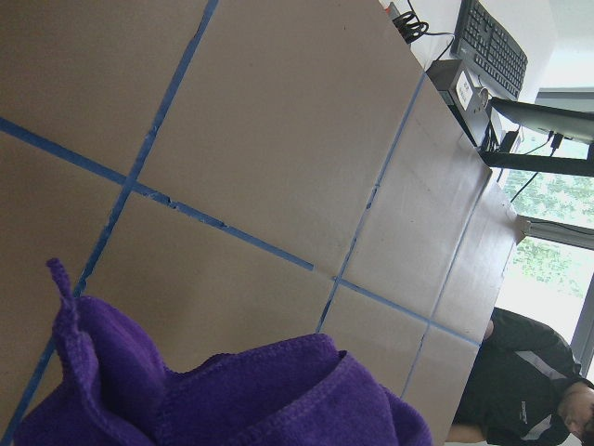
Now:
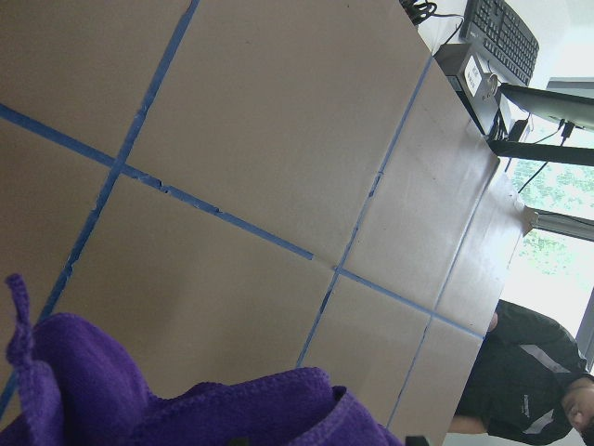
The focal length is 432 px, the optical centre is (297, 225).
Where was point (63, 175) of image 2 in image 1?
[78, 193]
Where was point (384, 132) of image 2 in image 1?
[380, 146]
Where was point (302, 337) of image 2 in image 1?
hidden
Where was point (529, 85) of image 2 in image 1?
[519, 97]
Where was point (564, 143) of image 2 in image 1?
[554, 154]
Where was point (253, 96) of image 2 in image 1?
[256, 114]
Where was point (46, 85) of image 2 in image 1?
[63, 109]
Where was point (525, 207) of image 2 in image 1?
[518, 216]
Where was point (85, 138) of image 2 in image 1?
[99, 158]
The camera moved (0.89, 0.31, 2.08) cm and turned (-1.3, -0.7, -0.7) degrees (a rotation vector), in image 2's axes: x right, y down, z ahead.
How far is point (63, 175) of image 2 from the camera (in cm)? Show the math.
In image 1: (78, 193)
Lens distortion: small
With the camera's turn undone = (78, 193) rotated by (1.3, 0.7, 0.7) degrees = (85, 181)
Shift in x = 85 - 63 = 22 px
Pixels from centre = 85 - 297 = -212 px
Depth = (focal length × move right - pixels from centre × move ahead) / shift = (432 × 0.89 - (-212) × 2.08) / 22 = (384.48 - (-440.96)) / 22 = 825.44 / 22 = 37.5 cm
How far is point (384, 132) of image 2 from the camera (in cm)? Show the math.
In image 1: (380, 146)
Lens distortion: small
With the camera's turn undone = (380, 146) rotated by (1.3, 0.7, 0.7) degrees = (387, 137)
Shift in y = 137 - 132 = 5 px, too small to triangulate
Depth by eye ≈ 69.7 cm
